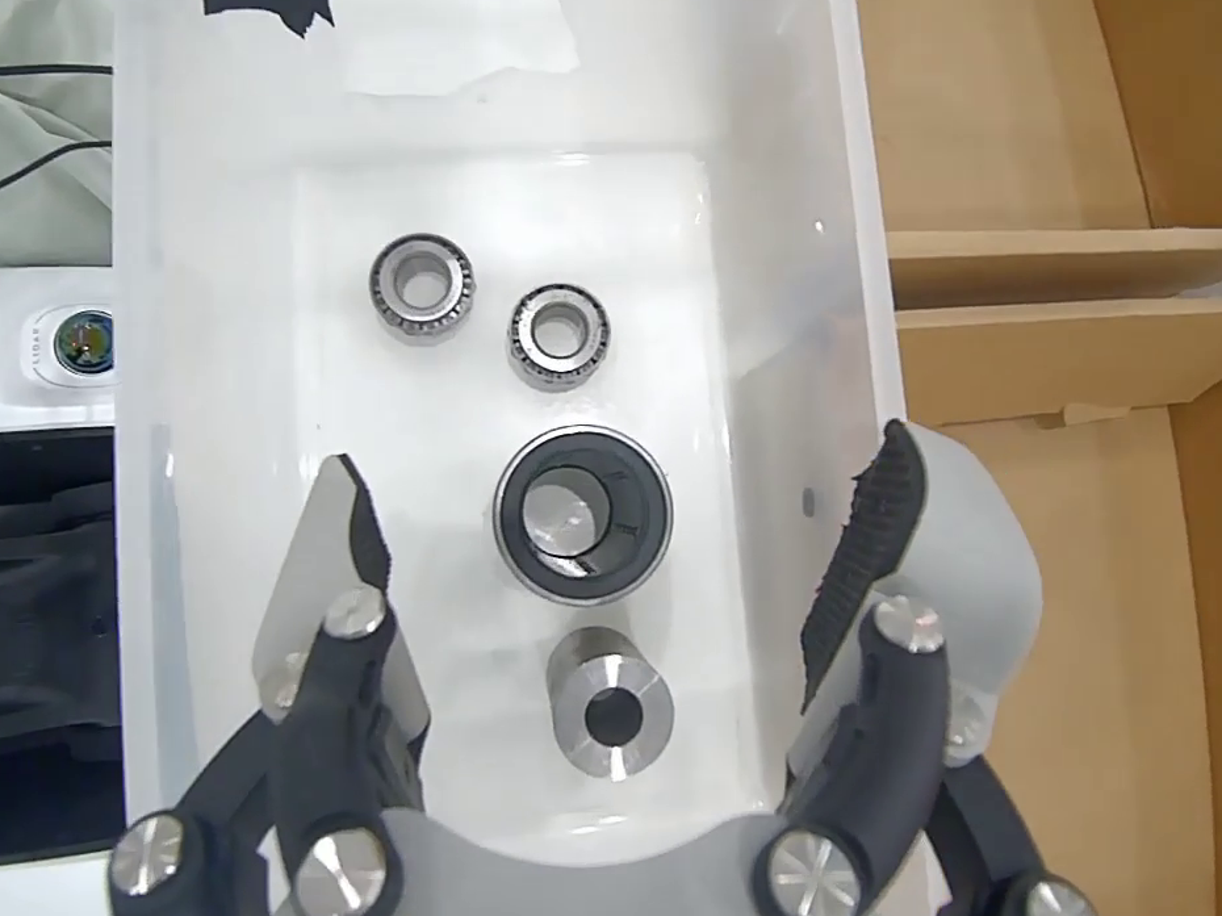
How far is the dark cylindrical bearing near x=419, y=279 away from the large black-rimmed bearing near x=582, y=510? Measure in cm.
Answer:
10.9 cm
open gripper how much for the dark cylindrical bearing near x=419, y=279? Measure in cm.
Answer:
3.8 cm
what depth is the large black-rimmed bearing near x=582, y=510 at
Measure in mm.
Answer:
244 mm
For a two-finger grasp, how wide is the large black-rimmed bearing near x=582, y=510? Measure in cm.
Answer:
5.0 cm
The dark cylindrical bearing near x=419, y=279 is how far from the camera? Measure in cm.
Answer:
24.2 cm
